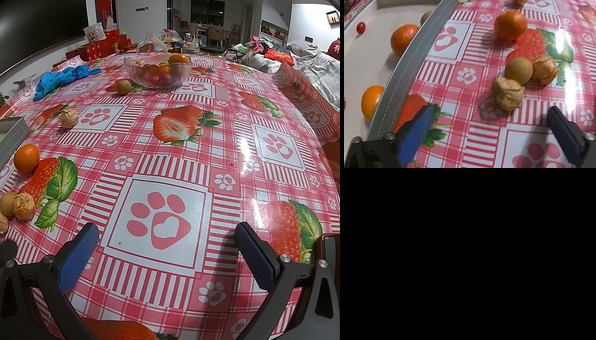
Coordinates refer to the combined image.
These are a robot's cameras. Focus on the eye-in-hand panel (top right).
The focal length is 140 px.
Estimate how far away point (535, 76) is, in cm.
12.4
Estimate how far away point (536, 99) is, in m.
0.123
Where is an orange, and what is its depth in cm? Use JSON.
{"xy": [510, 25], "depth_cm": 13.9}
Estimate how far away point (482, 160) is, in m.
0.094
